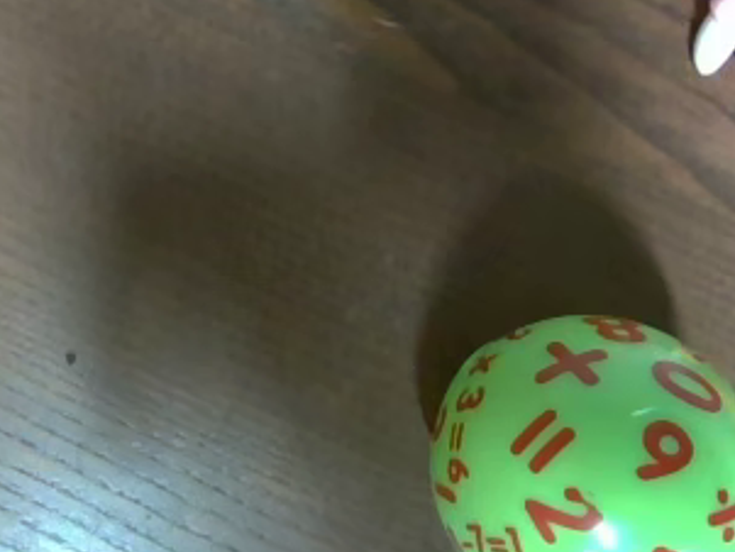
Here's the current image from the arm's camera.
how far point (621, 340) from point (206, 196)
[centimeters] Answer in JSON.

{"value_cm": 10.4}

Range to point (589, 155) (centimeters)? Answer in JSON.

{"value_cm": 22.5}

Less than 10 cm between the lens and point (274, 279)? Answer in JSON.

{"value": false}

